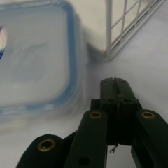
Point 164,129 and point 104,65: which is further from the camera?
point 104,65

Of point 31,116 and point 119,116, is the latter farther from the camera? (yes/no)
no

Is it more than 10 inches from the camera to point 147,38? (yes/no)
no

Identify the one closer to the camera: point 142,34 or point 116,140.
point 116,140

